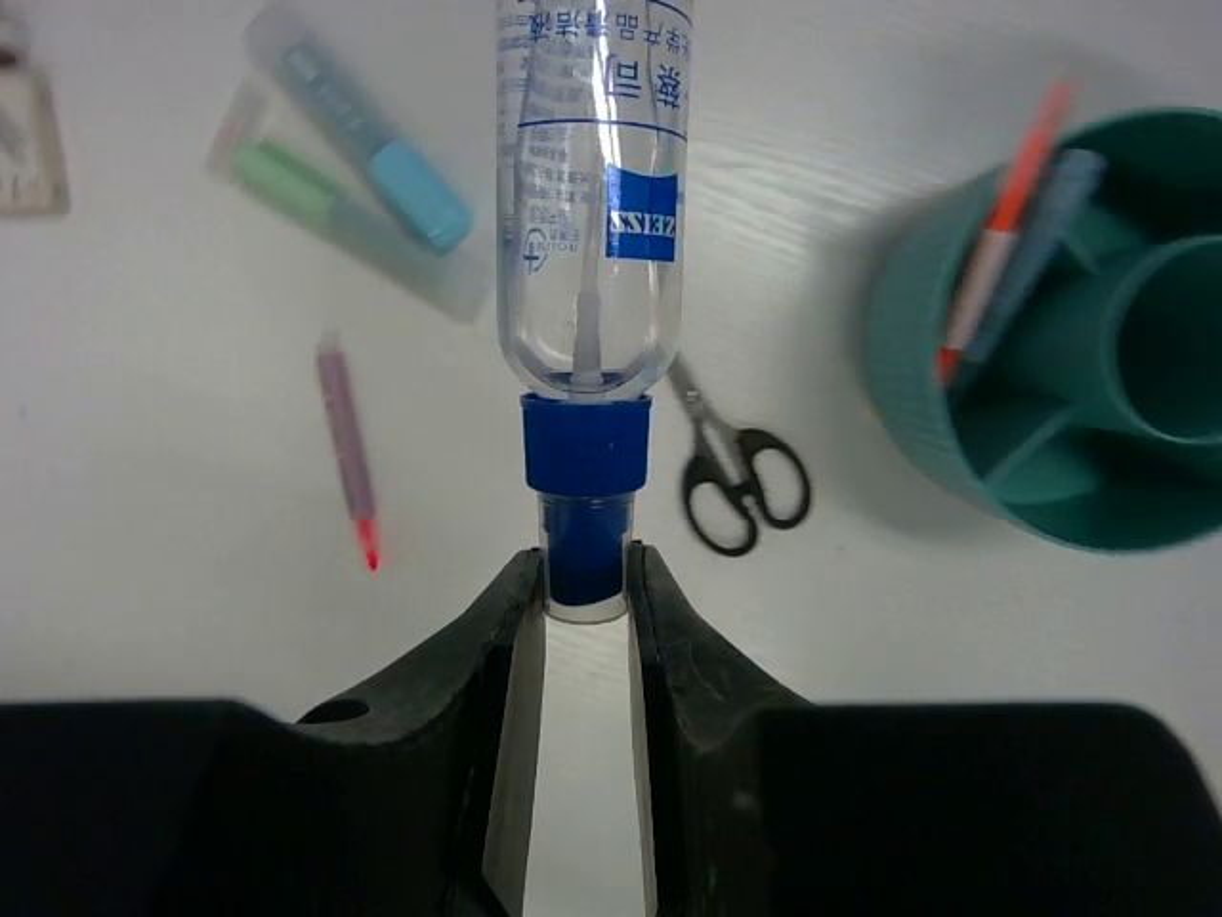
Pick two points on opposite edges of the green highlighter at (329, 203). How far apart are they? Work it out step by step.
Actual size ≈ 13.0 cm
Endpoints: (224, 122), (473, 316)
Size in the image = √((473 - 224)² + (316 - 122)²) = 316 px
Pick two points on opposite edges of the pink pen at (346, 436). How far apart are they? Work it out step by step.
Actual size ≈ 10.9 cm
Endpoints: (325, 334), (374, 570)
Size in the image = √((374 - 325)² + (570 - 334)²) = 241 px
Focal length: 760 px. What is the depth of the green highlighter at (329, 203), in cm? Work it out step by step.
Depth = focal length · actual size / size in the image = 760 · 13.0 / 316 = 31.3 cm
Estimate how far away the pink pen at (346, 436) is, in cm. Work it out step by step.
Depth = focal length · actual size / size in the image = 760 · 10.9 / 241 = 34.4 cm
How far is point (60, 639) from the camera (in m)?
0.35
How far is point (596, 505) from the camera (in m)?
0.13
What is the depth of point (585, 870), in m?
0.38
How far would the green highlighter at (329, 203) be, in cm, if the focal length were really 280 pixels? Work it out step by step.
Depth = focal length · actual size / size in the image = 280 · 13.0 / 316 = 11.5 cm
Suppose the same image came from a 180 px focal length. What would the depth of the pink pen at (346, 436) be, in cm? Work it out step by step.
Depth = focal length · actual size / size in the image = 180 · 10.9 / 241 = 8.1 cm
